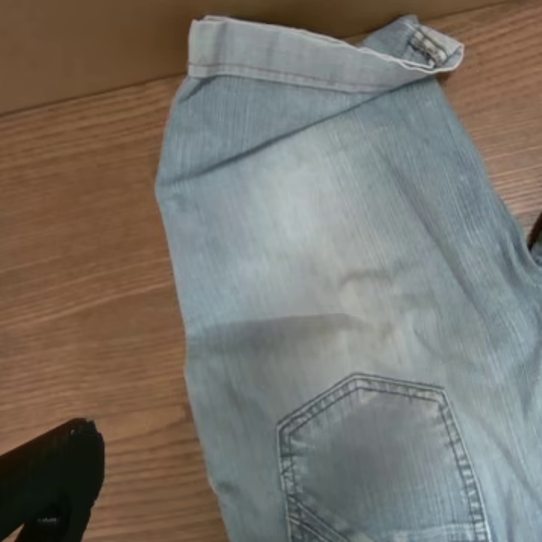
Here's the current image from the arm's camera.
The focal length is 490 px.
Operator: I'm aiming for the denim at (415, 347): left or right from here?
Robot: right
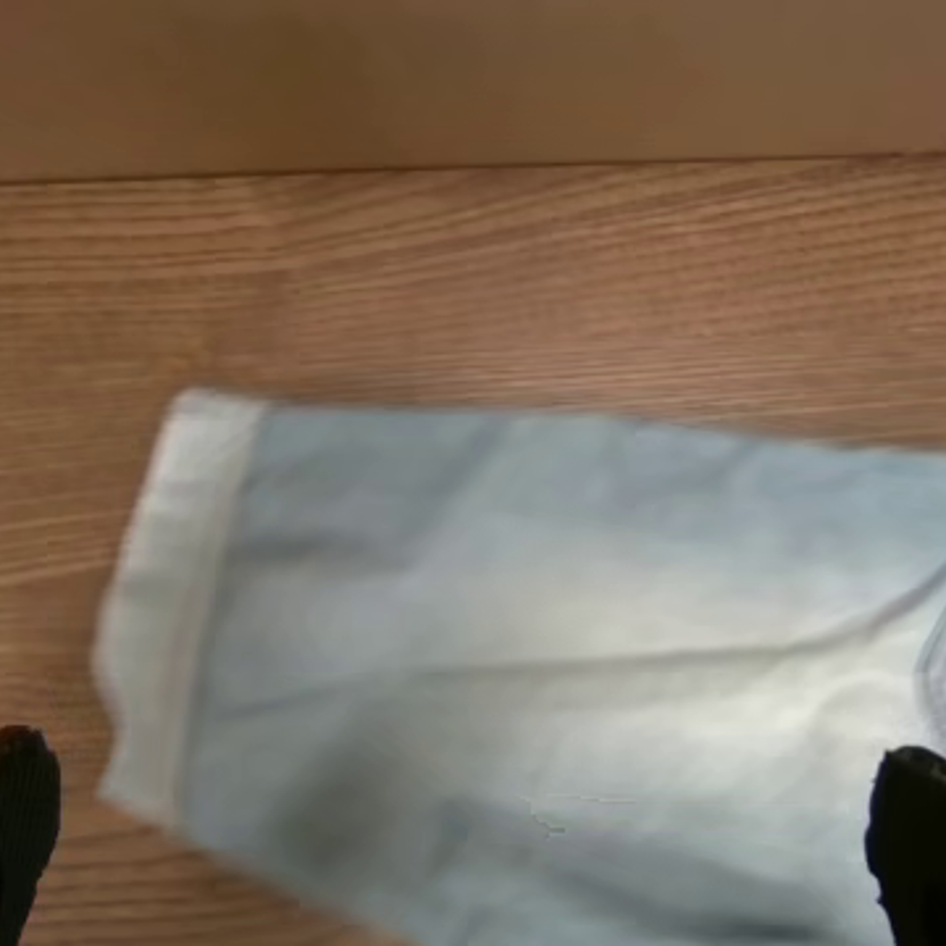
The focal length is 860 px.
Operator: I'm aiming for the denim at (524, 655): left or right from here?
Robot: right
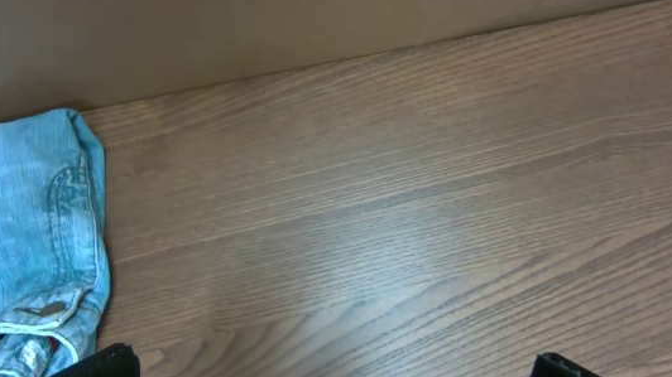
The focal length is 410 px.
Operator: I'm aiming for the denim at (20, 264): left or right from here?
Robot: left
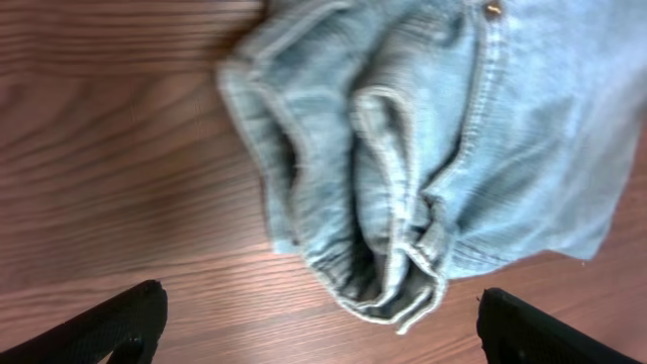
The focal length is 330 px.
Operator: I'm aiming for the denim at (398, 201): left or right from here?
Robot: right
